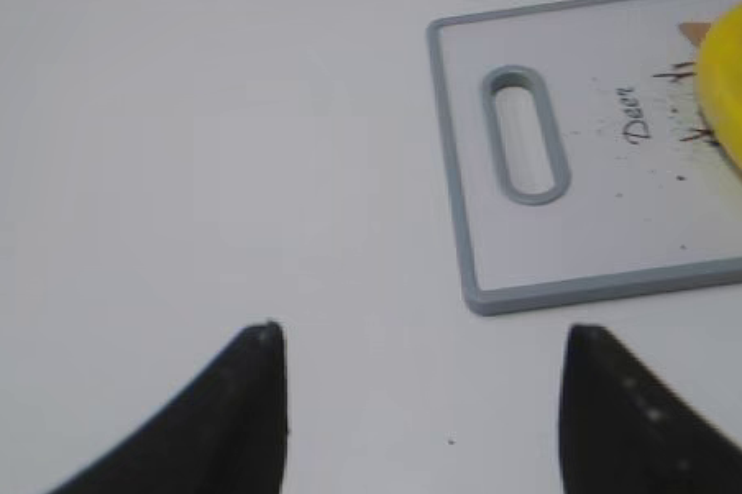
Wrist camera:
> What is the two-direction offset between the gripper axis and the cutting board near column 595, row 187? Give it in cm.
9.7 centimeters right; 8.8 centimeters down
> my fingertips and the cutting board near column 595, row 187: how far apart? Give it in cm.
approx. 33.1 centimeters
